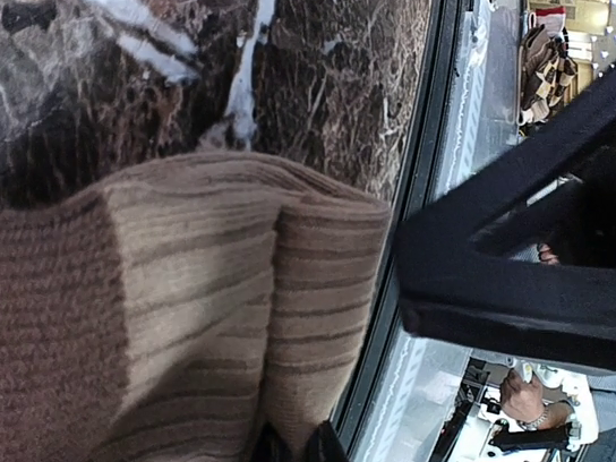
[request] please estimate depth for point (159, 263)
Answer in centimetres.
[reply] 5.7
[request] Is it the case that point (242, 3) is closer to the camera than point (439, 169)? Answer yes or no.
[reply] Yes.
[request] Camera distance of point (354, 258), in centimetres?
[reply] 7.7
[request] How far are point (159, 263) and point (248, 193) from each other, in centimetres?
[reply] 2.1
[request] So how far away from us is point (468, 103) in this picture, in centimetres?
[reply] 22.7
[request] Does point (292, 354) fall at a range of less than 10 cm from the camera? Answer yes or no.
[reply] Yes.
